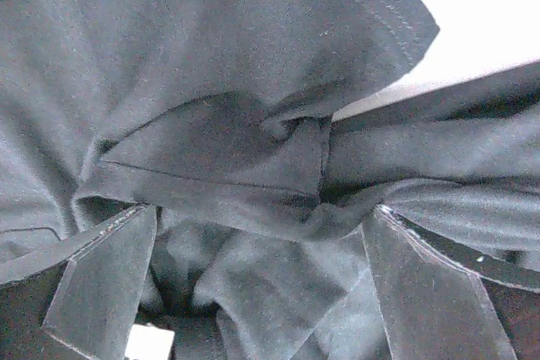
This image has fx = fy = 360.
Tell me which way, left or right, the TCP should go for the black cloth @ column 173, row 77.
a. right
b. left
b

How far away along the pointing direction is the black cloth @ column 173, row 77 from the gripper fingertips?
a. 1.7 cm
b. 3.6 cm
b

